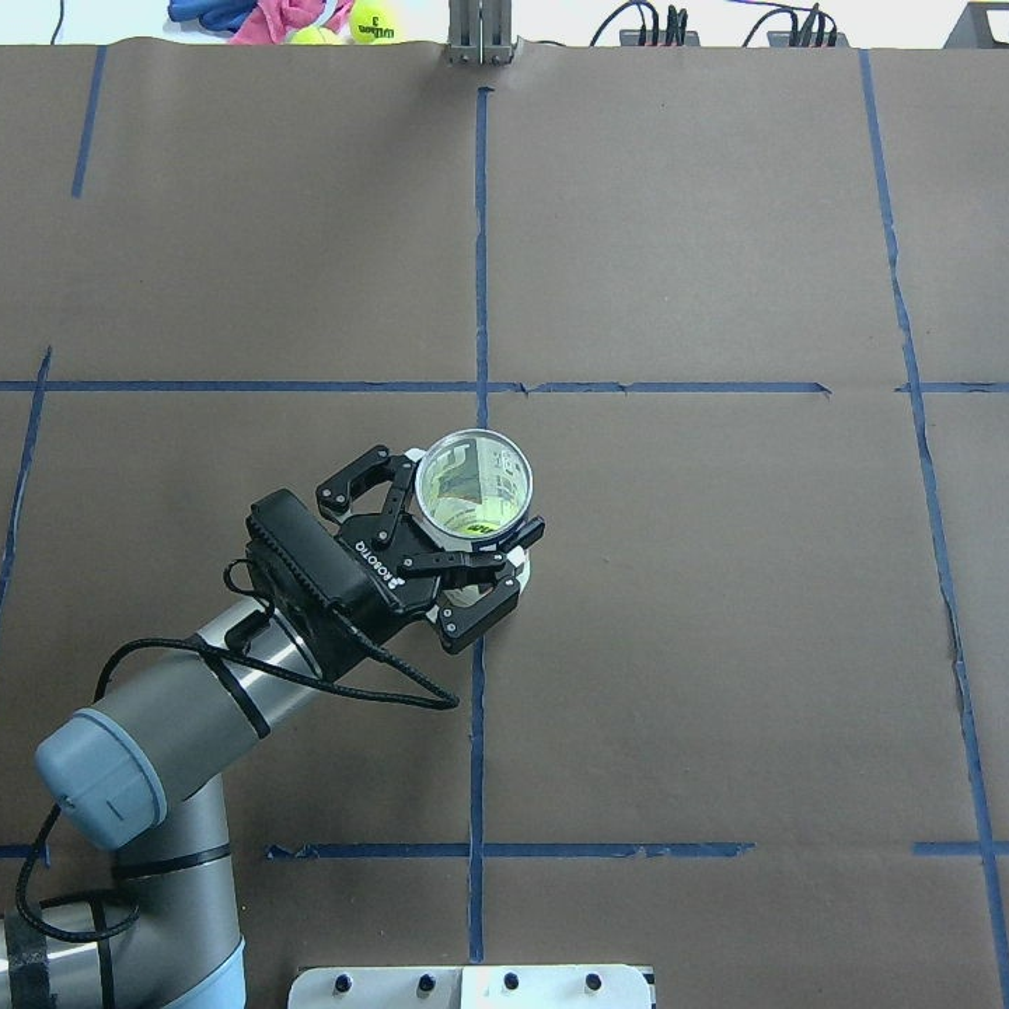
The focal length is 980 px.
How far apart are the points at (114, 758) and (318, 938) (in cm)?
28.7
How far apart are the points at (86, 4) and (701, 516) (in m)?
0.98
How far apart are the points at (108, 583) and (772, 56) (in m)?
0.85
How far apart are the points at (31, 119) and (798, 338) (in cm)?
79.7
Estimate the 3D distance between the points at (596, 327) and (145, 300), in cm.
42.8
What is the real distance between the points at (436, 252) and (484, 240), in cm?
4.8
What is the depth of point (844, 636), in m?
0.82
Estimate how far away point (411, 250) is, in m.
0.95
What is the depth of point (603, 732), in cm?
79.1
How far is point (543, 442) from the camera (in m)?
0.88
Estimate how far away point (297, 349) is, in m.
0.91
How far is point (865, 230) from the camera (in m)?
0.97
